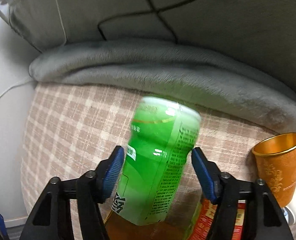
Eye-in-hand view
> How far apart, point to point, are the surface at (132, 47) and the surface at (258, 109)? (in mm)
roughly 159 mm
> Estimate depth: the grey blanket at (156, 67). (in mm)
roughly 131 mm
> How far off is the surface at (194, 15) from whoever took this picture? (in mm)
roughly 78 mm
> Please estimate how far the surface at (121, 12) lies from the grey blanket at (156, 67). (in mm)
roughly 72 mm
> Depth estimate for the surface at (258, 109), please. (in mm)
roughly 104 mm
> Range to the surface at (96, 28)? (in mm)
roughly 128 mm
> How much larger is the depth of the surface at (132, 47) than that of the surface at (150, 189)? (in mm)
roughly 43 mm
